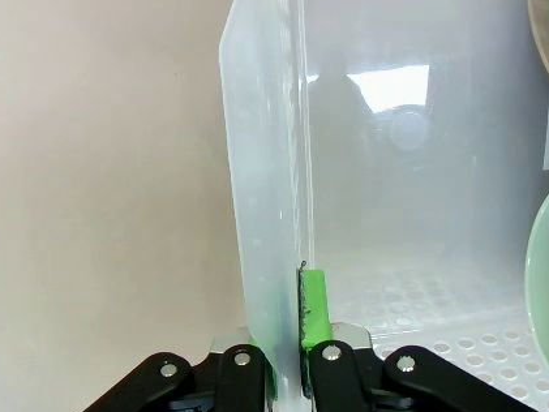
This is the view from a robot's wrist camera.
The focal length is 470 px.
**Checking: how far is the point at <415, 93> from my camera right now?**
7.7 inches

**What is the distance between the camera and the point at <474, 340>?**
8.8 inches

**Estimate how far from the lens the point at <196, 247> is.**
9.5 inches

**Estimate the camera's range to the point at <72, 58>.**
8.3 inches

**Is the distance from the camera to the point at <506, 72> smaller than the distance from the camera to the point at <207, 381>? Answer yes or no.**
no

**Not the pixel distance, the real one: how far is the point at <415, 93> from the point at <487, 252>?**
3.6 inches

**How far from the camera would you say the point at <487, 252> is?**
8.9 inches

